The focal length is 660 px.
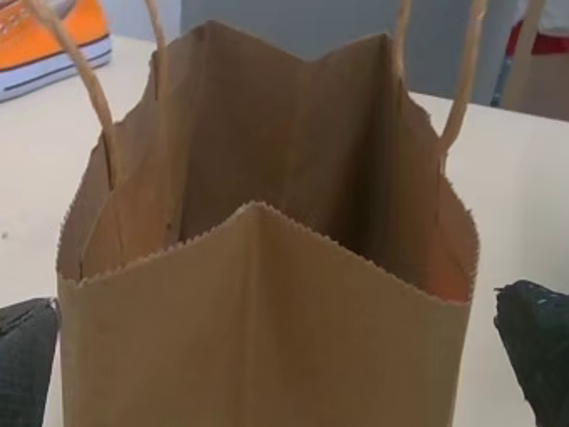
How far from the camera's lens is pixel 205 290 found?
0.139 meters

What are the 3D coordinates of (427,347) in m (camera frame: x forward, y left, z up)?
(0.123, -0.026, -0.025)

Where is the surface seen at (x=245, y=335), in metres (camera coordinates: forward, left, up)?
(0.156, 0.009, -0.029)

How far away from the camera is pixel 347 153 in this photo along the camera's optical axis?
0.807ft

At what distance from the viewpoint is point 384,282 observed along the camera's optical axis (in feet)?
0.417

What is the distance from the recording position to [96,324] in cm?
11.4

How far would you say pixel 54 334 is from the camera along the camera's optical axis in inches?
3.89

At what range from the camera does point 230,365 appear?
0.156 m

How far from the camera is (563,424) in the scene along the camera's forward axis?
0.273 ft

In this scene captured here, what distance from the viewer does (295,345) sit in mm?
151

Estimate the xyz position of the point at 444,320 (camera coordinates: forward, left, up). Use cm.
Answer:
(11.9, -2.8, -1.9)

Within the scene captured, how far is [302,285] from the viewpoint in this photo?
144 mm
